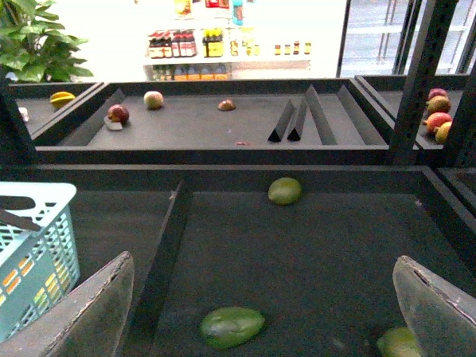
**Question:** Compared with the jaws, is the basket @ x=18, y=256 on the left or the right?
A) left B) right
**Answer:** A)

**Question:** If we only count the gripper's forward direction, how far is the basket @ x=18, y=256 from the fingertips?
A) 4.8 inches B) 2.5 inches C) 9.2 inches D) 17.7 inches
**Answer:** C)

